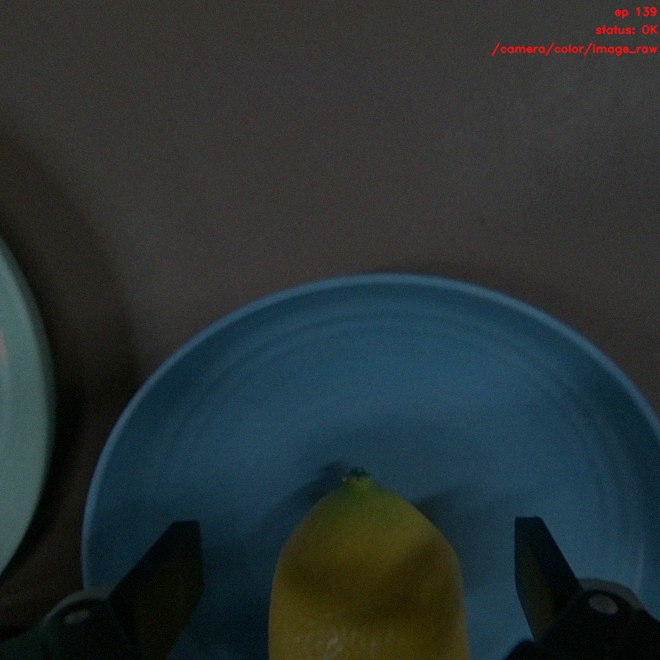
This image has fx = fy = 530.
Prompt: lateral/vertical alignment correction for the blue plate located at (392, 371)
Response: 1.0cm right and 4.5cm up

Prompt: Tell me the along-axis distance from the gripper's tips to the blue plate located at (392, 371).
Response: about 1.6cm

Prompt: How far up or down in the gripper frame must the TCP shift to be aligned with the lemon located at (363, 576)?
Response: 0.3cm down

